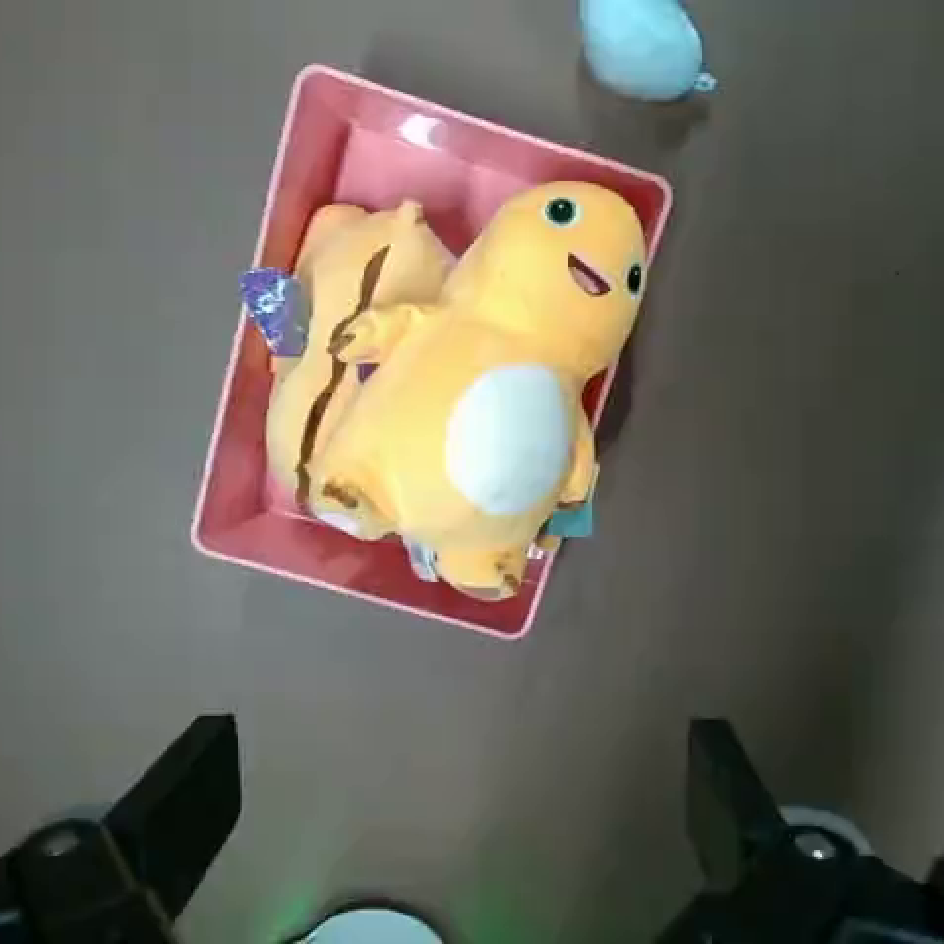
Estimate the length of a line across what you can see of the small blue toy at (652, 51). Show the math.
Actual size ≈ 8.0 cm
Edges: (583, 51), (703, 51)
Apparent size = 703 − 583 = 120 px
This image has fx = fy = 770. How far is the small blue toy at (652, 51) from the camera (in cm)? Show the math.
Distance from the camera = focal length × actual size ÷ apparent size = 770 × 8.0 ÷ 120 = 51.3 cm
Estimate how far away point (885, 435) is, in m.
0.610
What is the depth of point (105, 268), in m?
0.573
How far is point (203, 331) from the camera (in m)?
0.584
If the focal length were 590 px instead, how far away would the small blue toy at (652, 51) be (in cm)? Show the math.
Distance from the camera = focal length × actual size ÷ apparent size = 590 × 8.0 ÷ 120 = 39.3 cm
